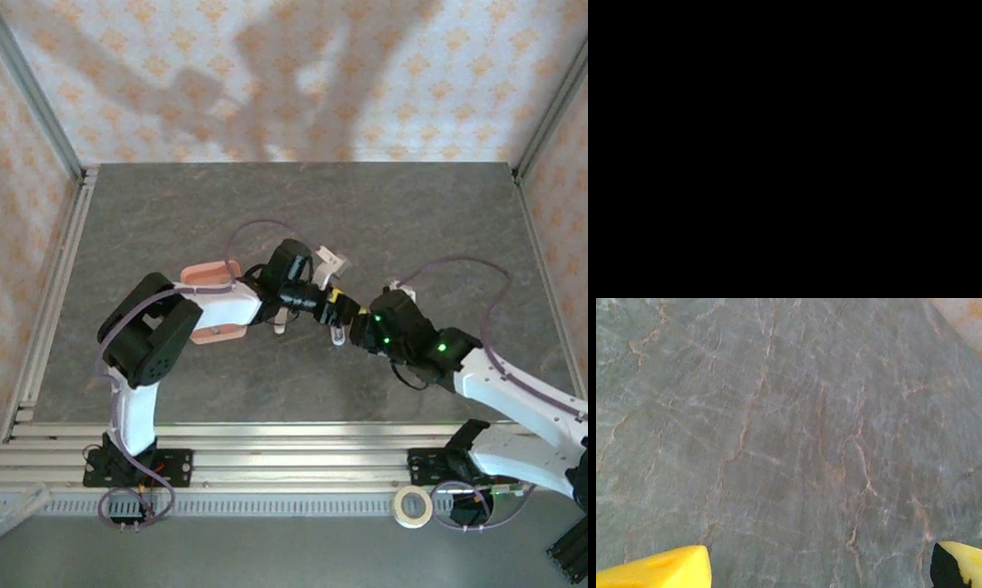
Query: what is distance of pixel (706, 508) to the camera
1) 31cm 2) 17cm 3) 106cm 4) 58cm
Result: 2)
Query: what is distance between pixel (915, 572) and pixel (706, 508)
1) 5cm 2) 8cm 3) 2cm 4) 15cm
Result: 4)
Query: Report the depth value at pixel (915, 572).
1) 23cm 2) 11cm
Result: 1)
